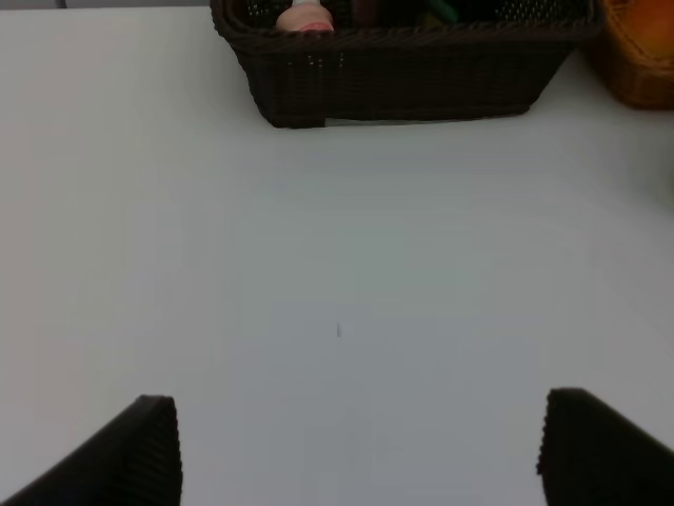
> How far off is the spot at (138, 132) from whoever took this picture, in m? No need to be exact.
Around 0.55 m
> Estimate how far from the lens the spot at (460, 298) is. In m, please. No need to be exact.
Around 0.47 m
> Need to know if the spot at (523, 153) is further from the camera than the spot at (290, 443). Yes or no?
Yes
> Need depth of the spot at (461, 137) from the camera. In m, please. No need to be exact.
Around 0.57 m
> How far from the camera would you say the spot at (637, 208) is, in m? No need to be exact.
Around 0.54 m
> How far are the spot at (138, 132) and the spot at (523, 153) from each other, in m? No need to be exact.
Around 0.33 m
> At what distance from the camera does the spot at (275, 263) appear, in m? No need to be exact.
Around 0.47 m
> Using depth, how far is the spot at (275, 263) from the spot at (461, 137), in m? No need to be exact.
Around 0.22 m
